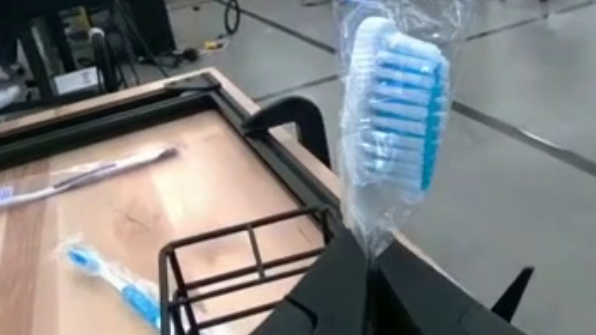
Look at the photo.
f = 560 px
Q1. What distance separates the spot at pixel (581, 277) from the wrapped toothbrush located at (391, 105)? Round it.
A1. About 1.62 m.

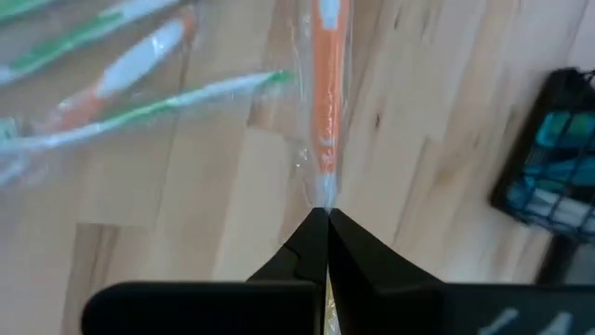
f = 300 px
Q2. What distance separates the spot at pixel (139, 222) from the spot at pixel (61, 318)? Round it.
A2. About 0.08 m.

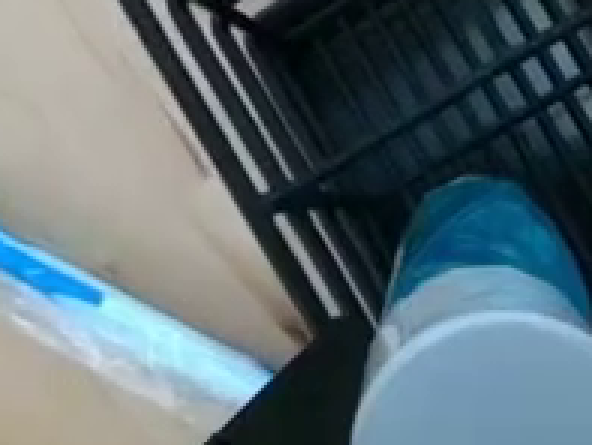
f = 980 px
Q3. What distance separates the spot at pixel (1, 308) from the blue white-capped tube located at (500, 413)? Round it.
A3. About 0.19 m.

